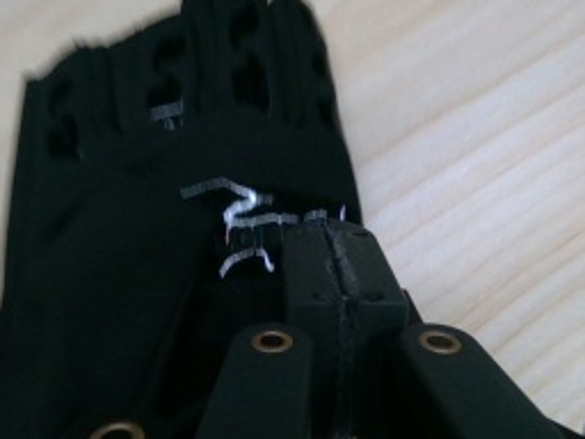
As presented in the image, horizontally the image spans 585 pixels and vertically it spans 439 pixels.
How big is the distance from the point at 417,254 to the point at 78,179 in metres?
0.089

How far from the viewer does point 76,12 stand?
0.594ft

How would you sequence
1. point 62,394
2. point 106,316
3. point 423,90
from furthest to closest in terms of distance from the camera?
point 423,90 → point 106,316 → point 62,394

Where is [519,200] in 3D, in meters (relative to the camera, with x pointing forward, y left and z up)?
(0.135, -0.061, 0.005)

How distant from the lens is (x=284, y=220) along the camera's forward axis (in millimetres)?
107

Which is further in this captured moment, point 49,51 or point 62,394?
point 49,51

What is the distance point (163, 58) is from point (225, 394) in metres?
0.113

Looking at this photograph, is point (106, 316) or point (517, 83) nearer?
point (106, 316)

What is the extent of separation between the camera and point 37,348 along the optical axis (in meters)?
0.104

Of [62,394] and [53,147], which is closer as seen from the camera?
[62,394]

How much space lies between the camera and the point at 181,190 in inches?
4.76

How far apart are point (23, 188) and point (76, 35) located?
0.249 ft

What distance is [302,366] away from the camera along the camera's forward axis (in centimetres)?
6.5

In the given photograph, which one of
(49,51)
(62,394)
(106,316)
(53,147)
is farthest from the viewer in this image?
(49,51)

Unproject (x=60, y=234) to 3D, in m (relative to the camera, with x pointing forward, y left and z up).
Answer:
(0.115, 0.055, -0.004)

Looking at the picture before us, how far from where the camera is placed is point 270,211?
0.109 m

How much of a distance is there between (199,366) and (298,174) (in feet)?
0.180

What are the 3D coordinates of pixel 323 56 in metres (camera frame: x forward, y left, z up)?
(0.153, -0.009, 0.050)

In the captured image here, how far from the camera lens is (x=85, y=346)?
0.095 m

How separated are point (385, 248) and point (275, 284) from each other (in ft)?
0.147

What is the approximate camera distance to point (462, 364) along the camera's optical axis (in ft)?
0.217

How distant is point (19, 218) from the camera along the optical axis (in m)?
0.123
